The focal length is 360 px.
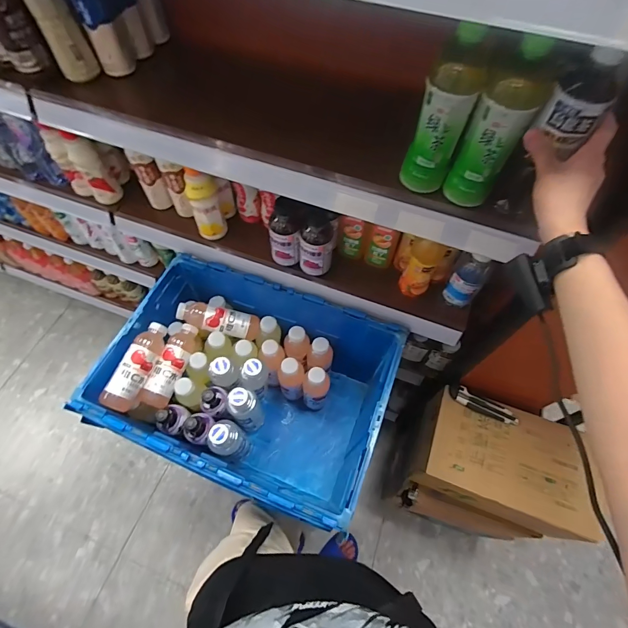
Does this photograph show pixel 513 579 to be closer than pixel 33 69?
No

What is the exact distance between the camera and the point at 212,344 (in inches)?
34.22

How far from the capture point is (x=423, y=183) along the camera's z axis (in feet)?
1.72

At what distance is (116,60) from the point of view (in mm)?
655

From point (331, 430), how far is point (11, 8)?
40.80 inches

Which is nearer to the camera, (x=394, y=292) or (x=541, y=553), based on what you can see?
(x=394, y=292)

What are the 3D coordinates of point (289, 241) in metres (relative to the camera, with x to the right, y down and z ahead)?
(-0.051, -0.152, 0.758)

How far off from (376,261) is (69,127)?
694 mm

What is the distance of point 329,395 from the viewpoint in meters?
1.03

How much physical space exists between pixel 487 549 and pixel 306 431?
0.81m

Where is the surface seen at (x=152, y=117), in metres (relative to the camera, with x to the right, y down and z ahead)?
(-0.344, -0.417, 0.761)

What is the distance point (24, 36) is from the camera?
0.61 meters

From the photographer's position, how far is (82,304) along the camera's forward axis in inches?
66.56

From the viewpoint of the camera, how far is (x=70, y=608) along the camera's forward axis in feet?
3.78

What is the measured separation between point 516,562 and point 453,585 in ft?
0.73

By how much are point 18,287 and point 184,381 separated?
62.08 inches

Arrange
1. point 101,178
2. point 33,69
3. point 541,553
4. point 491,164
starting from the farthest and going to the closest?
point 541,553 → point 101,178 → point 33,69 → point 491,164

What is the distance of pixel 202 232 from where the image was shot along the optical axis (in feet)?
2.79

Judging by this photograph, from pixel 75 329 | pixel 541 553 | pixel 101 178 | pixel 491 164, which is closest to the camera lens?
pixel 491 164

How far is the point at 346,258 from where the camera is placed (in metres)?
0.85

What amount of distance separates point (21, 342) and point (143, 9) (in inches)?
59.16

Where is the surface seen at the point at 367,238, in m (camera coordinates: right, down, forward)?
(0.115, -0.162, 0.770)

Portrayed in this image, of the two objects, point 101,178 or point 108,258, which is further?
point 108,258
